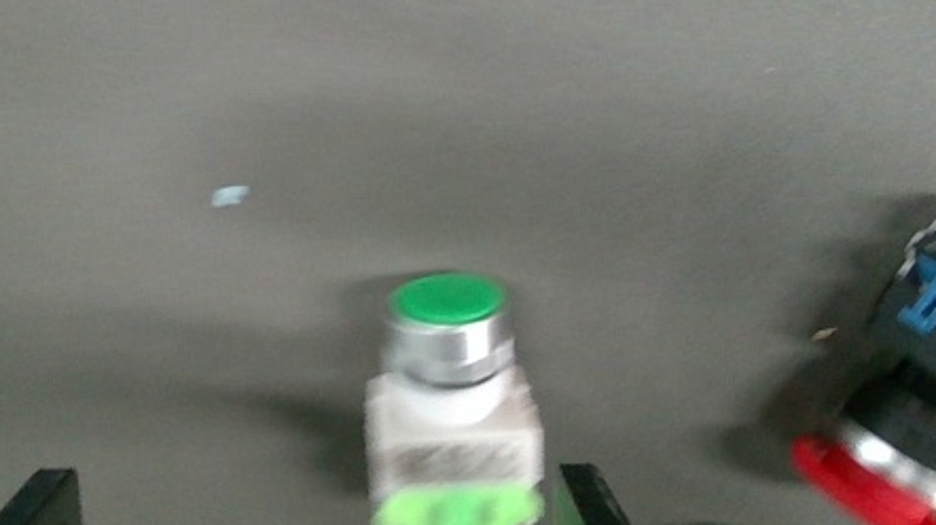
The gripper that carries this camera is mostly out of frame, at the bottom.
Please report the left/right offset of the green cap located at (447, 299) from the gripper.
Right: 0.027m
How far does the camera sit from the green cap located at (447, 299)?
0.182m
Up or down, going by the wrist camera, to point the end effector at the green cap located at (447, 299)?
Up
